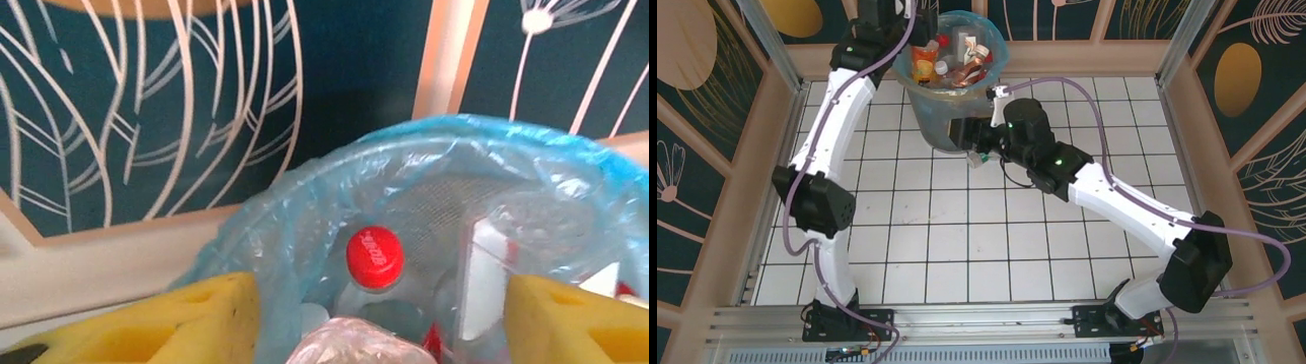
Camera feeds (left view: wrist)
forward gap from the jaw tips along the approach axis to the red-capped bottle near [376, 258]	4.5 in
